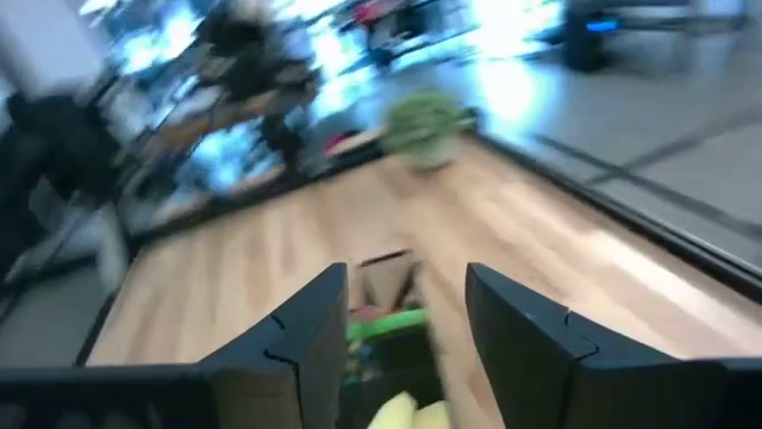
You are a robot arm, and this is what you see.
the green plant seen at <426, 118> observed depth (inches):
26.5
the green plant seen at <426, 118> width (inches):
5.8
